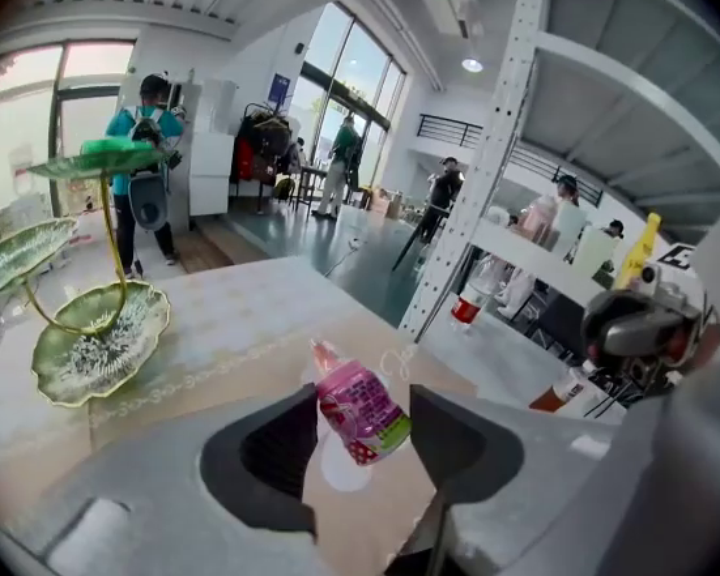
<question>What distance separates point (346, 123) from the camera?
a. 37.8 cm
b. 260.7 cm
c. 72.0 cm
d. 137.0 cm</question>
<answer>b</answer>
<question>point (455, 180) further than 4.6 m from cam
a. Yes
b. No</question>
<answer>b</answer>
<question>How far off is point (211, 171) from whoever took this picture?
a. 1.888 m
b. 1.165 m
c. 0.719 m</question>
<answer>a</answer>
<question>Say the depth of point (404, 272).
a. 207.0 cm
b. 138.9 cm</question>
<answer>a</answer>
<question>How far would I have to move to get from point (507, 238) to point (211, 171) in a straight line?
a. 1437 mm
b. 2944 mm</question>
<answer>b</answer>
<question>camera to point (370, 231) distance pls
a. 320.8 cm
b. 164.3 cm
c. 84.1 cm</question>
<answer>a</answer>
